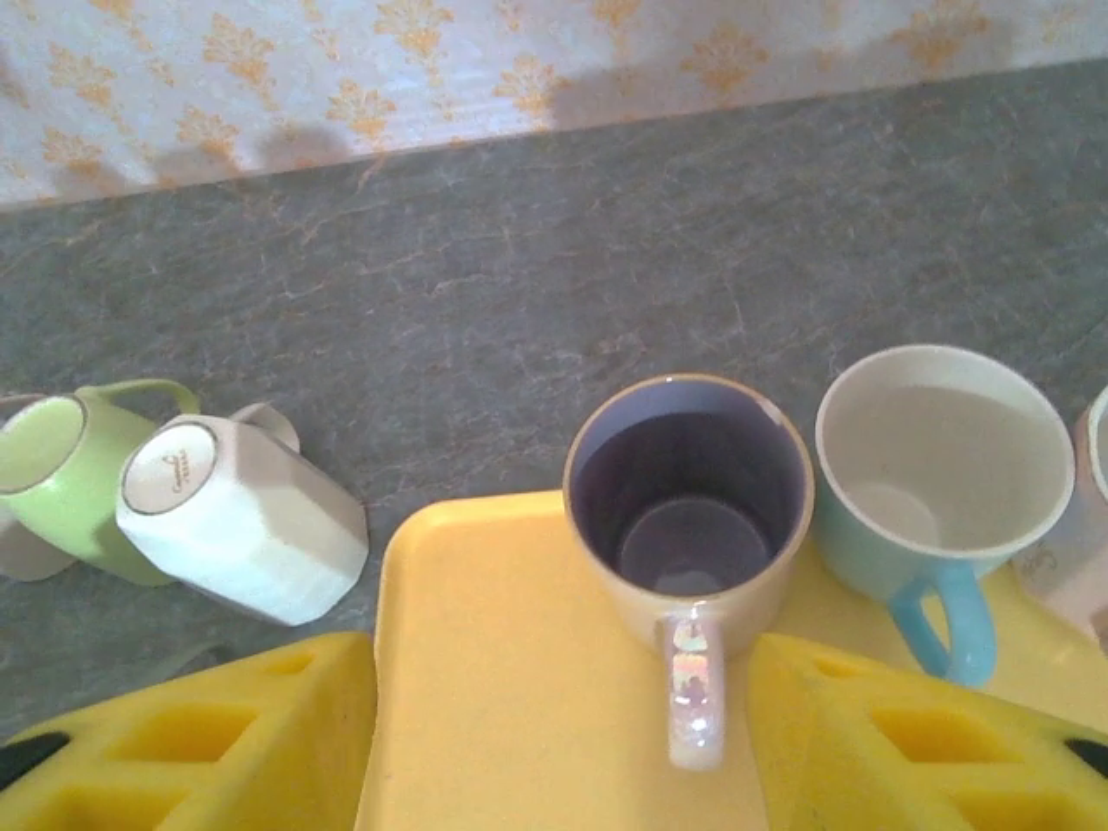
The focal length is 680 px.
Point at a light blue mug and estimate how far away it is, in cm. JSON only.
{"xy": [944, 459], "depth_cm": 29.6}
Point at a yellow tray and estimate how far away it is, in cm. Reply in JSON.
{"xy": [502, 693], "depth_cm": 32.2}
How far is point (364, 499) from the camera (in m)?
0.396
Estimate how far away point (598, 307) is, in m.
0.436
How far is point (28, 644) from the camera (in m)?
0.391
